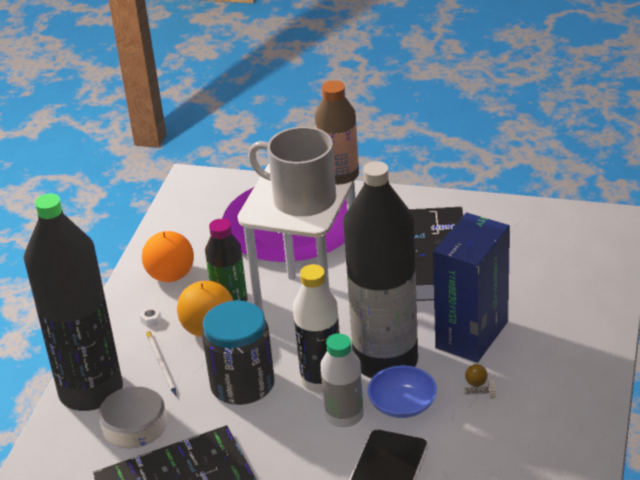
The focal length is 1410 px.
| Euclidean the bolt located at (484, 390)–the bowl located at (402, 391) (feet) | 0.3 |
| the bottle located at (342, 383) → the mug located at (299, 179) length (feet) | 0.9 |
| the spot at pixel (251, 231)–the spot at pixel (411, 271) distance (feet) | 0.7 |
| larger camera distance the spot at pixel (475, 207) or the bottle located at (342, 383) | spot at pixel (475, 207) |
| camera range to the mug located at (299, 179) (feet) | 5.8 |
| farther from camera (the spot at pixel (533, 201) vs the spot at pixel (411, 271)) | spot at pixel (533, 201) |
